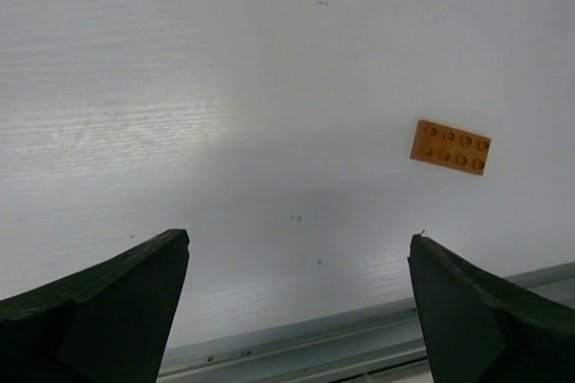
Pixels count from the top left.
Q: What would you say the width of the brown lego is?
(a) 3.0 cm
(b) 4.6 cm
(c) 1.9 cm
A: (a) 3.0 cm
